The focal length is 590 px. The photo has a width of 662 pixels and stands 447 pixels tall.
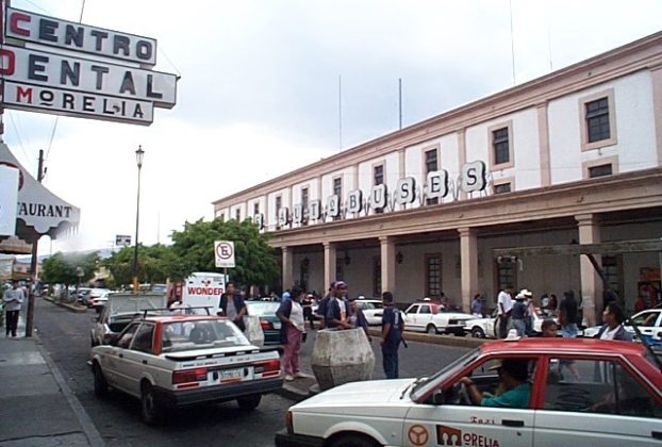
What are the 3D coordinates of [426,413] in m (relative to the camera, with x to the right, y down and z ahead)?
(0.75, 1.50, 4.62)

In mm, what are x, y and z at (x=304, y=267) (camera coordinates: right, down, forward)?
(-2106, 3568, 47312)

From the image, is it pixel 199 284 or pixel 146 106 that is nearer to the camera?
pixel 146 106

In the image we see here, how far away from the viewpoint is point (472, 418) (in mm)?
4449

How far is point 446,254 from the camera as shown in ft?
107

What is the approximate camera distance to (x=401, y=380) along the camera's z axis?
19.4ft

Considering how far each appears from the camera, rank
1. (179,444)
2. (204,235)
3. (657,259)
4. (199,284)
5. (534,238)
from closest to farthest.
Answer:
(179,444), (199,284), (657,259), (534,238), (204,235)

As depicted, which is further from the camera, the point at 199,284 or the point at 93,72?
the point at 199,284

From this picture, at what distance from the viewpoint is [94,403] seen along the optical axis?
9266mm

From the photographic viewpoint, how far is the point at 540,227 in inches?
1055

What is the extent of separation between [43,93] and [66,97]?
297 millimetres

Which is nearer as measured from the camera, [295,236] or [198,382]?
[198,382]

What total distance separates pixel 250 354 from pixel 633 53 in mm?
20744

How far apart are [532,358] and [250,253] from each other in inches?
1328

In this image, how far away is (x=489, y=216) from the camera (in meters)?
25.0

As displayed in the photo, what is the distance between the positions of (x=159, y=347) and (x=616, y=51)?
70.9ft

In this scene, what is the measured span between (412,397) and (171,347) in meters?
4.22

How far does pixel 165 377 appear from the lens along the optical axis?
24.1 ft

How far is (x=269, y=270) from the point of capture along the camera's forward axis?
127 ft

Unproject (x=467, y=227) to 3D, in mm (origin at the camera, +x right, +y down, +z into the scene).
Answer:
(6096, 166, 26109)

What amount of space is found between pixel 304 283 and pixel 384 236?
1703 cm

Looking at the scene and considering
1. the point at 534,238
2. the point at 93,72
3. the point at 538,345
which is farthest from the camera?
the point at 534,238

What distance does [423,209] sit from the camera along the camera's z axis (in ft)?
92.8
